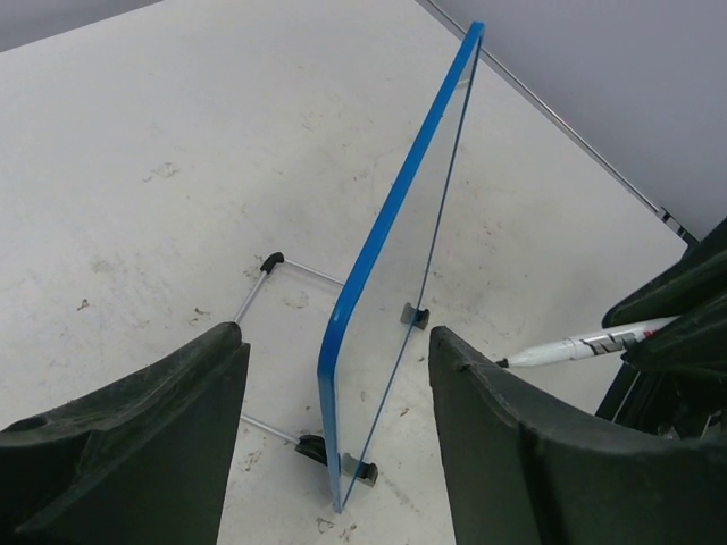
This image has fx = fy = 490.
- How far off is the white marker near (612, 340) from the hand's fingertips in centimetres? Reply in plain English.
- Looks like 12.6 cm.
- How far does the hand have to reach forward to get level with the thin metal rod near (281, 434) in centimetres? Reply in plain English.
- The thin metal rod near (281, 434) is 7.9 cm ahead.
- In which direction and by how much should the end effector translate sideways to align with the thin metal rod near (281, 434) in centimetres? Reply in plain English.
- 5.5 cm left, roughly.
